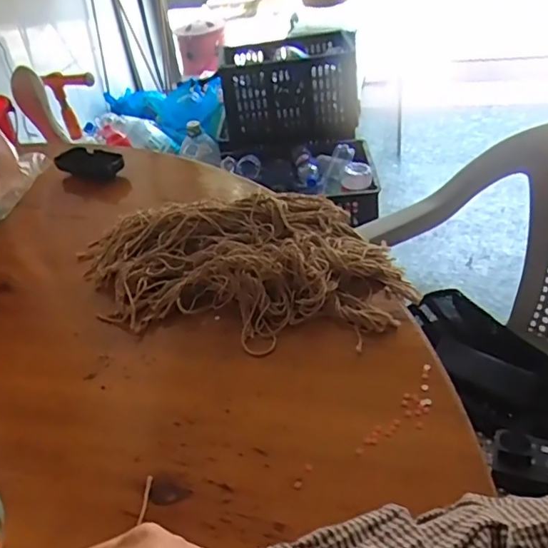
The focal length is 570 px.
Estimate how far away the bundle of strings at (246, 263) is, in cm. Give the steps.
Opposite edges: (86, 277), (395, 265)
Physical size ≈ 32.4 cm
Size in pixels = sqrt((395 - 86)^2 + (277 - 265)^2) = 309 px
Distance = focal length * physical size / size in pixels = 570 * 32.4 / 309 = 59.8 cm
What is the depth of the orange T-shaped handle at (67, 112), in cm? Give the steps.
Opposite edges: (48, 73), (80, 138)
Physical size ≈ 19.7 cm
Size in pixels = sqrt((80 - 48)^2 + (138 - 73)^2) = 72 px
Distance = focal length * physical size / size in pixels = 570 * 19.7 / 72 = 156.0 cm
